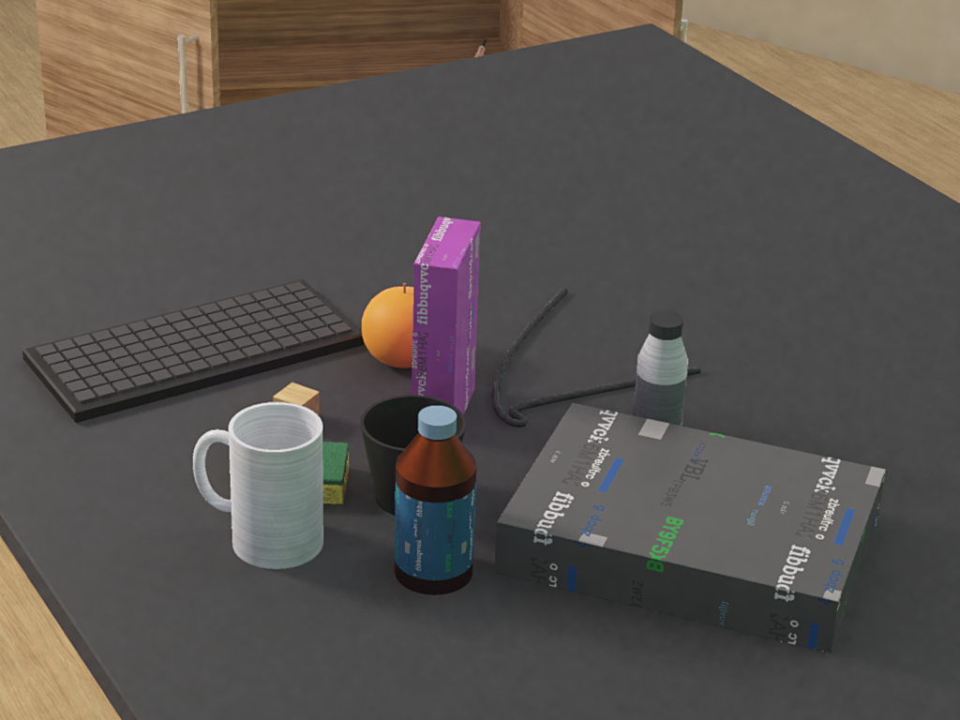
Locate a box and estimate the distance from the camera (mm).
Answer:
(446, 312), 1841 mm

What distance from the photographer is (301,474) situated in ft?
5.549

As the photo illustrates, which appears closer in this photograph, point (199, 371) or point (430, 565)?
point (430, 565)

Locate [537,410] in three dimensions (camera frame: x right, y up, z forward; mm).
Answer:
(54, -47, 1958)

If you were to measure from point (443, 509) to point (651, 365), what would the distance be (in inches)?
11.01

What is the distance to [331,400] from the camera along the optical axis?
6.433 feet

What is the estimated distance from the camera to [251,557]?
172.9 centimetres

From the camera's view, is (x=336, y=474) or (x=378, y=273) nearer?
(x=336, y=474)

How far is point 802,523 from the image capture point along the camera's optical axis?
1718 mm

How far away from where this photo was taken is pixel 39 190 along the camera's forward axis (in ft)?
7.631

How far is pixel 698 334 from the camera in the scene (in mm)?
2093

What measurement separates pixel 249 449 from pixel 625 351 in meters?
0.511

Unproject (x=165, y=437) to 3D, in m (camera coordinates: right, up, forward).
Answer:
(-0.285, -0.070, 1.897)

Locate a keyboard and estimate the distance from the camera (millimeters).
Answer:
(190, 350), 2002 millimeters

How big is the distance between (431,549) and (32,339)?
562 millimetres

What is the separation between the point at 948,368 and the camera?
6.722ft

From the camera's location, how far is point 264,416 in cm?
173.8

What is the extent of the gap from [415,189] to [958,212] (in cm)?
61.0

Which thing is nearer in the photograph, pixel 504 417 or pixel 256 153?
pixel 504 417
